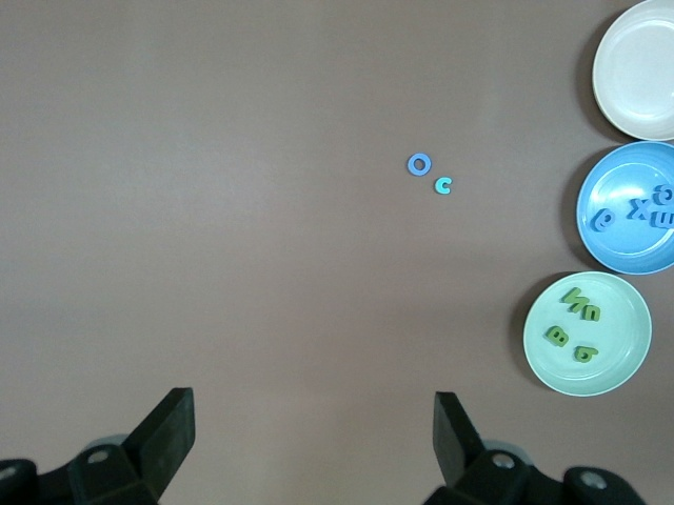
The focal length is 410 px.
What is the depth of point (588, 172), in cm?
62.0
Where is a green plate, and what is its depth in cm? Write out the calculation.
Location: (602, 318)
Endpoints: (541, 380), (633, 287)
Apparent size = sqrt((633 - 541)^2 + (380 - 287)^2) = 131 px
Real size ≈ 19.9 cm
Distance = focal length * real size / apparent size = 410 * 19.9 / 131 = 62.3 cm
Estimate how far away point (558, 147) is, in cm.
61.5
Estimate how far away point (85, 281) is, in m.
0.634
